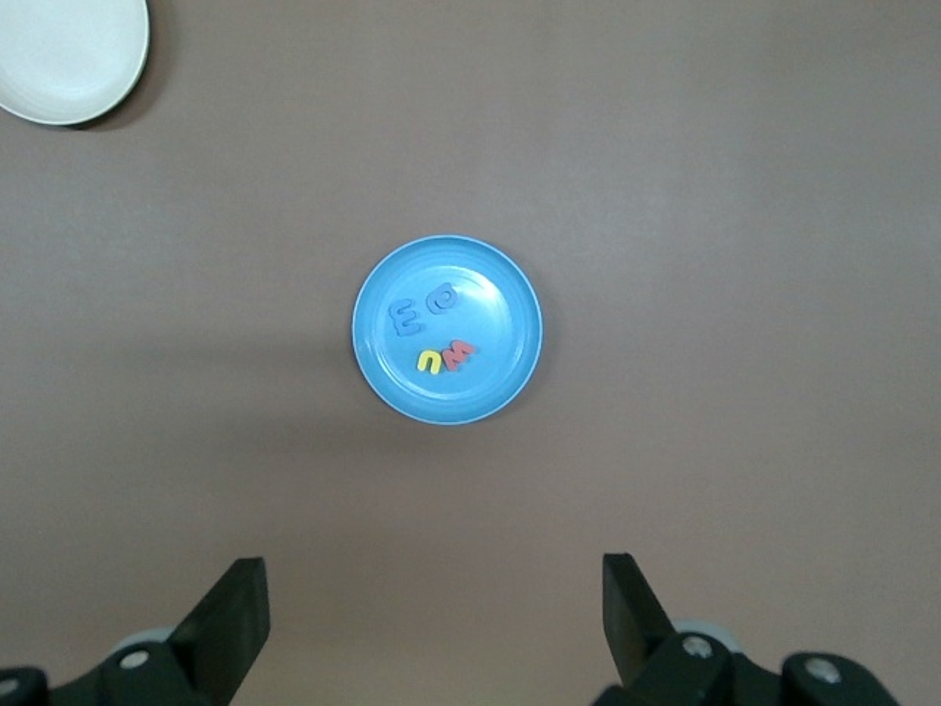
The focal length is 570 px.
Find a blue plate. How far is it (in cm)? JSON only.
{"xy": [446, 315], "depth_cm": 60.5}
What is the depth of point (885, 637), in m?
0.649
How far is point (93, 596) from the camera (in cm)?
66.1
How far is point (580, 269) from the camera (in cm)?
60.2
